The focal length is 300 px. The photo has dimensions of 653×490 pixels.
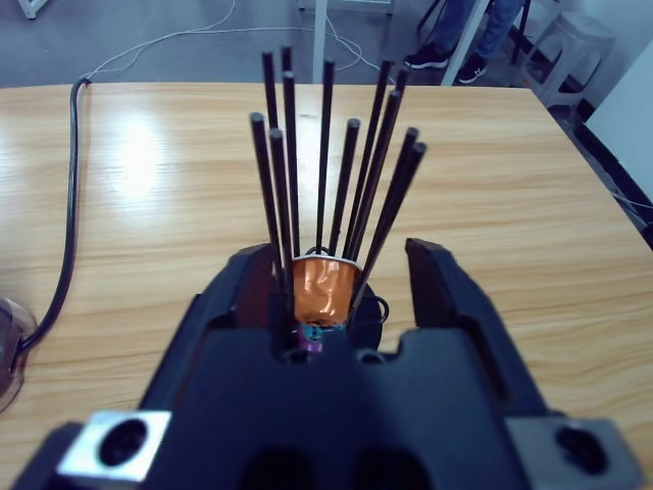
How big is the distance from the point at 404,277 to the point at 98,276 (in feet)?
0.890

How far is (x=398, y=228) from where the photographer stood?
1.051ft

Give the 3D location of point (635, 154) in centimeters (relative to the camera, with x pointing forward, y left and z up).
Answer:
(150.5, -153.7, 53.7)

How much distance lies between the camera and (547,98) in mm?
1788

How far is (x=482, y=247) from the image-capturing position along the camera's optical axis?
0.319 meters

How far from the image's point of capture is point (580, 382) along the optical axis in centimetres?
25.6

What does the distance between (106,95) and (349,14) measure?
8.637 ft

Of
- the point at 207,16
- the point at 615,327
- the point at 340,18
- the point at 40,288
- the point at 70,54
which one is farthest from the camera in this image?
the point at 340,18

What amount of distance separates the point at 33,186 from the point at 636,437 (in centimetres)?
59.7

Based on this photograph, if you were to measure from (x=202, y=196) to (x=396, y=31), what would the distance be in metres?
2.661

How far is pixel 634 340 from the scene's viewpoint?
0.282 m

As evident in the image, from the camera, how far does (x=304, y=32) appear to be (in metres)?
2.085

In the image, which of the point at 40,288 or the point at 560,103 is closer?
the point at 40,288

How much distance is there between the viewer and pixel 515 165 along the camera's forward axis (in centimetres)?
39.5

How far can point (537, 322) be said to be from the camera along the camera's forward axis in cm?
28.1

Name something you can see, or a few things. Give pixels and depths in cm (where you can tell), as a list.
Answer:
- orange capsule (325, 290): 11.7 cm
- capsule rack (325, 153)

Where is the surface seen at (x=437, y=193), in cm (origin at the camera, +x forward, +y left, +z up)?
(35.2, -11.8, 7.7)

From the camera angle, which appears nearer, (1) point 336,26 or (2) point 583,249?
(2) point 583,249
